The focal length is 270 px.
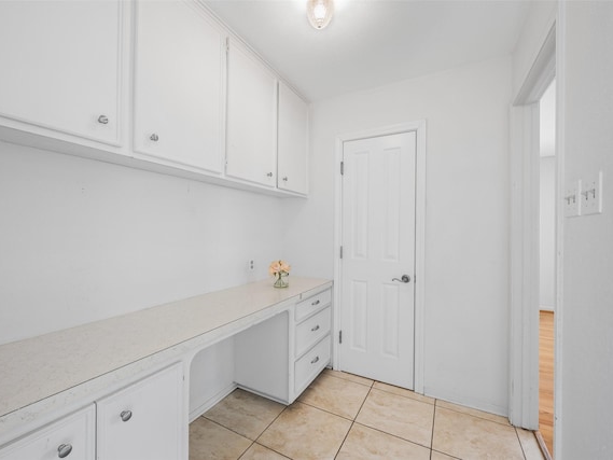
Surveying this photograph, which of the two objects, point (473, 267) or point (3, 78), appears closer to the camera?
point (3, 78)

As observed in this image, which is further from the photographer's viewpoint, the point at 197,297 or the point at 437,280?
the point at 437,280

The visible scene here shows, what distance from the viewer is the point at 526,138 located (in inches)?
70.7

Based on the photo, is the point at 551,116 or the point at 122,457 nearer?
the point at 122,457

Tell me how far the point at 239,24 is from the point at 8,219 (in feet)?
5.07

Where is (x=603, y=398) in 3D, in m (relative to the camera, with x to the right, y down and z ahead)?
(0.78, 0.44, 0.74)

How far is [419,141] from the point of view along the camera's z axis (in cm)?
216

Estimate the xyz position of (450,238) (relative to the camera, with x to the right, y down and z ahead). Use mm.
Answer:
(1081, 66, 2072)

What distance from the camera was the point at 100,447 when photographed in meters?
0.81

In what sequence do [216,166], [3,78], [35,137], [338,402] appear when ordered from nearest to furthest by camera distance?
[3,78] → [35,137] → [216,166] → [338,402]

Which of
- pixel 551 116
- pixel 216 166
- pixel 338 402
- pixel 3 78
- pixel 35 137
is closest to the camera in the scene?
pixel 3 78

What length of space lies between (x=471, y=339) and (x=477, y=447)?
0.64 meters

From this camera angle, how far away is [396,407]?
1.96 metres

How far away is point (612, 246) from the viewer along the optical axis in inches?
28.2

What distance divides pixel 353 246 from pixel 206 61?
172cm

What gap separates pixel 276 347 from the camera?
190 centimetres

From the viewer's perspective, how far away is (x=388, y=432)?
5.61 feet

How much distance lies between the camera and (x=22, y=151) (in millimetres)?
1046

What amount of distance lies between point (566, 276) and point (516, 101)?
4.22ft

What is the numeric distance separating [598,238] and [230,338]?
83.5 inches

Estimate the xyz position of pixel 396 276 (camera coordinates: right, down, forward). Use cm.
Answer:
(73, 38, 223)

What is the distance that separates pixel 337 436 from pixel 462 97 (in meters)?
2.48

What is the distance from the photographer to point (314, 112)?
2606mm
